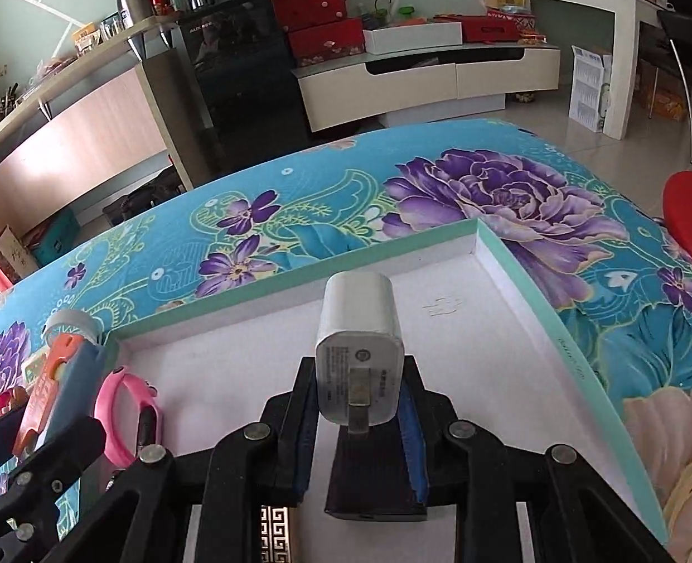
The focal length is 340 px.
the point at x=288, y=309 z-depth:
234 mm
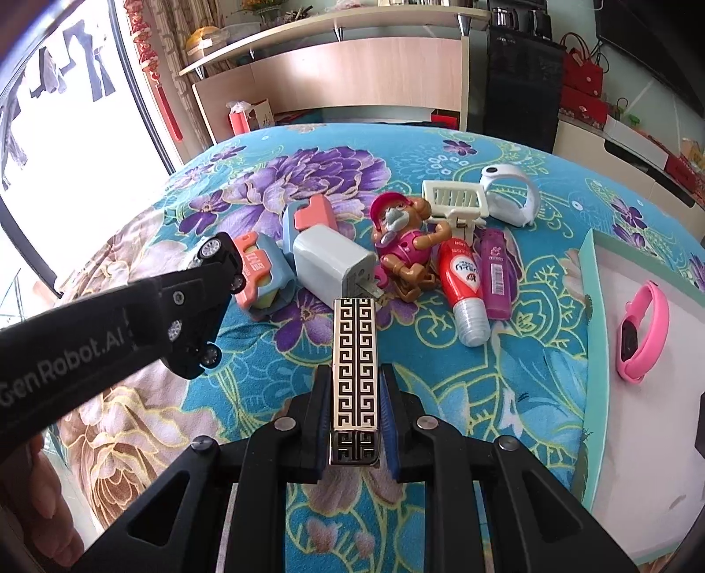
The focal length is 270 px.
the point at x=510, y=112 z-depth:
774 mm
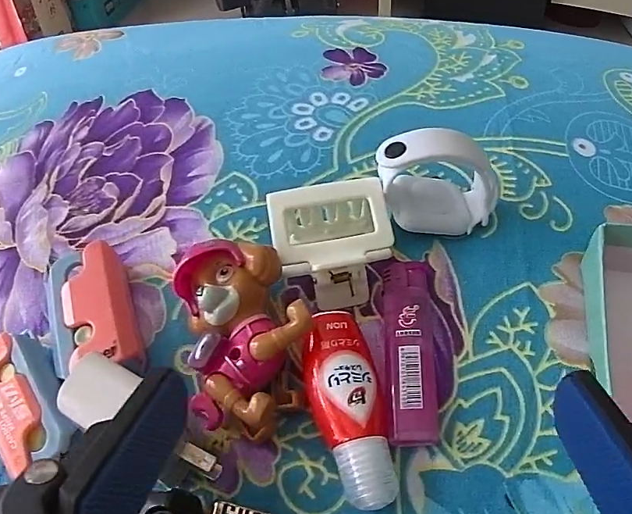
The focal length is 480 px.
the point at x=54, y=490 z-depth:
67 mm
